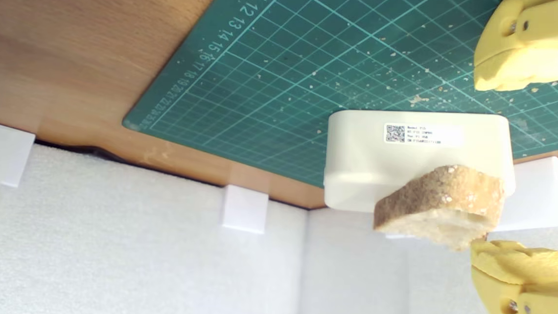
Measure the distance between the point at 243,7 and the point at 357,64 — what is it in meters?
0.080

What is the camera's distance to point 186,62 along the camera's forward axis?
25.6 centimetres

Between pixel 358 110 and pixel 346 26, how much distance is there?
3.74 inches

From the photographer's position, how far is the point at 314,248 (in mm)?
611

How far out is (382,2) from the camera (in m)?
0.187

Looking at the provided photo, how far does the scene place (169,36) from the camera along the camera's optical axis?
0.781ft

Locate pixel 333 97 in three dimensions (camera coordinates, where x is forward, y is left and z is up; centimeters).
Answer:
(27.7, -4.1, 4.5)

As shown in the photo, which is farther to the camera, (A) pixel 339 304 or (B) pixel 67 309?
(A) pixel 339 304

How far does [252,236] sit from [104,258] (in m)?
0.214

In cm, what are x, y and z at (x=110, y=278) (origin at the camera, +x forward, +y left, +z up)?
(45.1, 20.8, -14.9)

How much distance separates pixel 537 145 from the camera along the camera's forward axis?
0.314 metres

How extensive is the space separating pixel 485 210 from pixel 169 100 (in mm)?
248

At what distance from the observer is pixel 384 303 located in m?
0.469

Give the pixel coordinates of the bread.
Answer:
[439,207]

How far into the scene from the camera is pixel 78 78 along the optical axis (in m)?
0.301

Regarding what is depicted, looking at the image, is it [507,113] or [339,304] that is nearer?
[507,113]

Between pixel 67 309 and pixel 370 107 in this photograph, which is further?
pixel 67 309

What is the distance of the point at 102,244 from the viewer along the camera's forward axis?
45.5 cm

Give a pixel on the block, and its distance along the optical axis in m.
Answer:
(390, 156), 0.275 m
